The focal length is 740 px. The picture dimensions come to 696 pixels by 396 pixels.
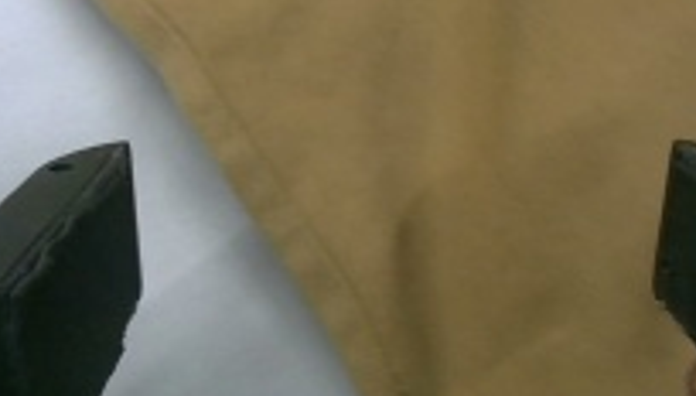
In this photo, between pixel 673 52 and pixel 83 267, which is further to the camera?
pixel 673 52

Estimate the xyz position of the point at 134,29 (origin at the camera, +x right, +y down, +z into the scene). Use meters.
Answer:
(-0.041, -0.033, 0.140)

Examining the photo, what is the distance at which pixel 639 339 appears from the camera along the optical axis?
123 millimetres

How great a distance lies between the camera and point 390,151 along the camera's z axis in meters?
0.140

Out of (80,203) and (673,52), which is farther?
(673,52)

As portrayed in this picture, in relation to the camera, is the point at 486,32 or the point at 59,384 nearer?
the point at 59,384

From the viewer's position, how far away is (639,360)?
0.412 feet

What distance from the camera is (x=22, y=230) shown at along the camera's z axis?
0.073 metres

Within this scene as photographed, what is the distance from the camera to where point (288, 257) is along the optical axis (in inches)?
5.21

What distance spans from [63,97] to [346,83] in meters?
0.054

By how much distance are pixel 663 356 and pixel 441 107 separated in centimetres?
5.8

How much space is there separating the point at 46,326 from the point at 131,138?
0.234 ft

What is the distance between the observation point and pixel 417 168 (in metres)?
0.140

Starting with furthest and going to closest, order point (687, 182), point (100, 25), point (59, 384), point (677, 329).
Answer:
point (100, 25)
point (677, 329)
point (687, 182)
point (59, 384)

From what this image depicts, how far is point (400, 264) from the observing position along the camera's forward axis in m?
0.134

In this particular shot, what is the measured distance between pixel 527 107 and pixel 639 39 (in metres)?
0.030

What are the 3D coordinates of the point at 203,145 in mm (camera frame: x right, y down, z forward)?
(-27, -10, 137)

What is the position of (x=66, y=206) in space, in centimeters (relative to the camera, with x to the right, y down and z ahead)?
(-3.0, 0.1, 7.9)

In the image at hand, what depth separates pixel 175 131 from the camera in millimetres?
137

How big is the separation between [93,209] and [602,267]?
0.082 meters

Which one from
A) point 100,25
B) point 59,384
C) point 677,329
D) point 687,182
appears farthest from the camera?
point 100,25

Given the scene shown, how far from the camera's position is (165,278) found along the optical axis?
13.0cm

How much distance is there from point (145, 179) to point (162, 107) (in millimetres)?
14
